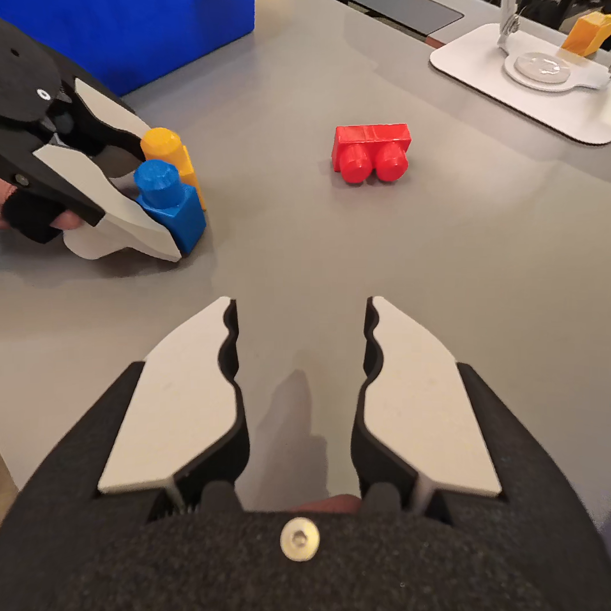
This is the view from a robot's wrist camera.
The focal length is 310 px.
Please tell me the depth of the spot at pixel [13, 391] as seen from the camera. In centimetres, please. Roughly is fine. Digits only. 19
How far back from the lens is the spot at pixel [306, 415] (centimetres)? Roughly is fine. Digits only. 19
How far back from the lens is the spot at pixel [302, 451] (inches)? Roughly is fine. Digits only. 7
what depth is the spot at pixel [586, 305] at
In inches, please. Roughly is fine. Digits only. 9
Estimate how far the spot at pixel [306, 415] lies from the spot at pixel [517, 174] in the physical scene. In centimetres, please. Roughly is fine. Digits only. 30
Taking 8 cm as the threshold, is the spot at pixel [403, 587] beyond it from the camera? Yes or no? No.
